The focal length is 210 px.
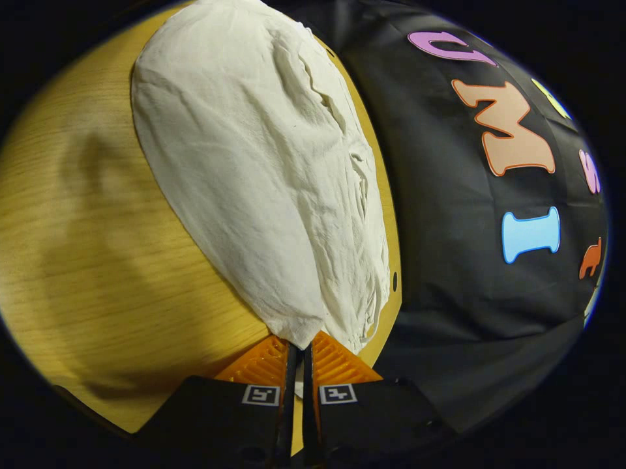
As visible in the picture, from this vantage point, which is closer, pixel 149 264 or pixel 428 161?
pixel 149 264

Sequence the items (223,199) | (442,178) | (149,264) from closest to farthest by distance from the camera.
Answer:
(149,264)
(223,199)
(442,178)

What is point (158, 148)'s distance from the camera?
0.064 m

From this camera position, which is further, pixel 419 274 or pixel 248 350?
pixel 419 274

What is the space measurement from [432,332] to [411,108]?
93.4 cm

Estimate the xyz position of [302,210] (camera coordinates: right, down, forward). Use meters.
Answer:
(-0.006, -0.018, 0.132)

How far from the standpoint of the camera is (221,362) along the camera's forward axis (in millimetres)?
78

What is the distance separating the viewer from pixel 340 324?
161 mm

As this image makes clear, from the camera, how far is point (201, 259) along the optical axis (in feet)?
0.275

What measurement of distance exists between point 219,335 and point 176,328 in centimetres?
2.3

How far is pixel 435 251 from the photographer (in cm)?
58.1

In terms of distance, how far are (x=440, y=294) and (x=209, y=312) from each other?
0.738 m

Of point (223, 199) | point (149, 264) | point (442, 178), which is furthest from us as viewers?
point (442, 178)

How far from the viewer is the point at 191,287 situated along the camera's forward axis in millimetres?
77

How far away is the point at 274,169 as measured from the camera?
11.5 cm

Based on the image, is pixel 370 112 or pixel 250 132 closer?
pixel 250 132

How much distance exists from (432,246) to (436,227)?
71 mm

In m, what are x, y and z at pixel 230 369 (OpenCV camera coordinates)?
(-0.036, 0.069, 0.070)

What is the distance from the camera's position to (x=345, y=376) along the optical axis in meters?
0.070

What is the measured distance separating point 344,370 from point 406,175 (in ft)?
2.167

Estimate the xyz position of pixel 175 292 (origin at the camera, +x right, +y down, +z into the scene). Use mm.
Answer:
(-56, 27, 70)

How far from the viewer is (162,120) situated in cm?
6.0

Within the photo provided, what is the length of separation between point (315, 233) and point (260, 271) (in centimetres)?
5.1
